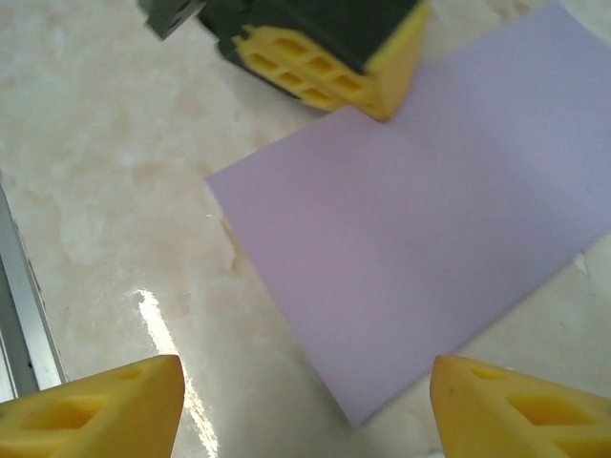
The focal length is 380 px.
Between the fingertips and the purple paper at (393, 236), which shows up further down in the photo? the fingertips
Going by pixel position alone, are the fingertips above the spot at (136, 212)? no
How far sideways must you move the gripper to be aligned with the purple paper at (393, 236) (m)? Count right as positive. +0.037
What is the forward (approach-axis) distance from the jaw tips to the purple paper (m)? 0.073
